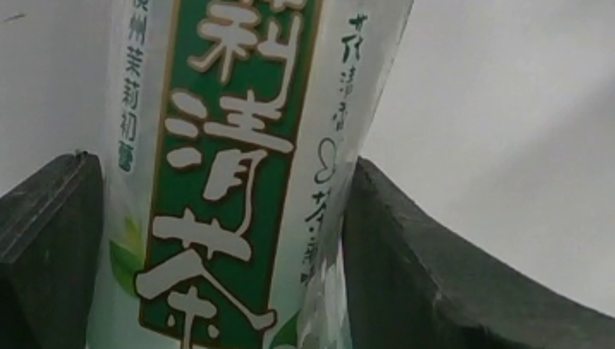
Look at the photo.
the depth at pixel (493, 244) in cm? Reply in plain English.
From where the picture was taken, pixel (493, 244) is about 31.7 centimetres away.

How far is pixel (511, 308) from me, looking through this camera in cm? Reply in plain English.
From the viewpoint of this photo, pixel (511, 308) is 7.9 centimetres away.

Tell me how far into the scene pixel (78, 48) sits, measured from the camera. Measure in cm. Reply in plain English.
Pixel (78, 48) has a depth from the camera of 22.0 centimetres.

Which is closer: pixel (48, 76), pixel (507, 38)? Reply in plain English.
In the depth comparison of pixel (48, 76) and pixel (507, 38), the closer one is pixel (48, 76).

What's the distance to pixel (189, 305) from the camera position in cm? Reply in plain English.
Seen from the camera, pixel (189, 305) lies at a depth of 12.2 centimetres.

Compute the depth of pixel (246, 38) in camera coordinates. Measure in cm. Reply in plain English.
In this image, the depth of pixel (246, 38) is roughly 10.4 centimetres.

